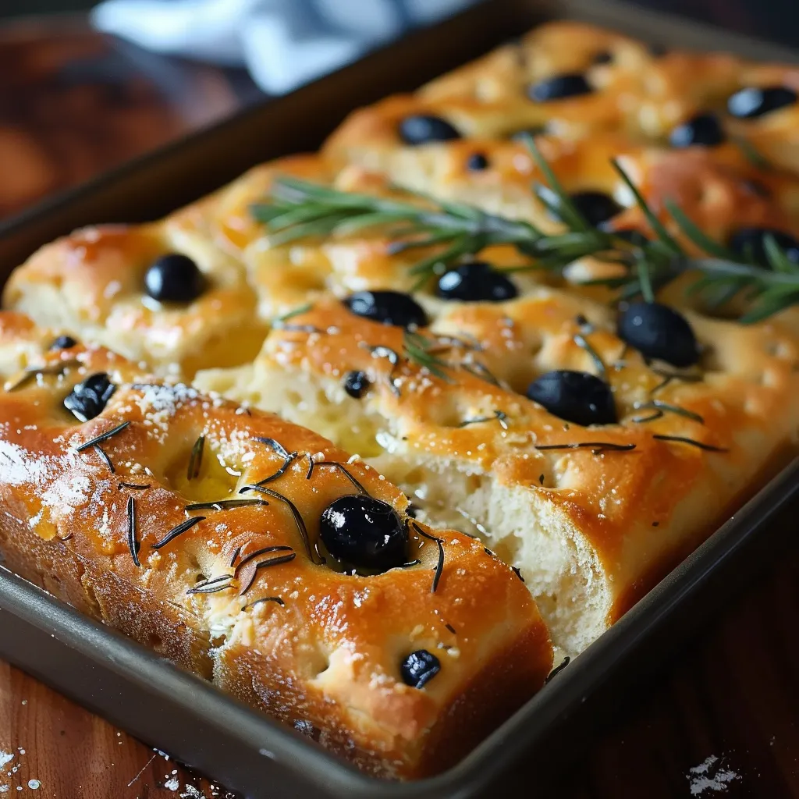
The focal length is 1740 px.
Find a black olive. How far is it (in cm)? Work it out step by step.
Position in the image: (574, 397)
Edges: (530, 384), (615, 410)
Apparent size = √((615 - 530)² + (410 - 384)²) = 89 px
Real size ≈ 2.1 cm
Distance from the camera = focal length × real size / apparent size = 1740 × 2.1 / 89 = 41.1 cm
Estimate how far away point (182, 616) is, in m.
0.358
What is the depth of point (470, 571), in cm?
36.2
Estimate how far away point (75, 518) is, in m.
0.373
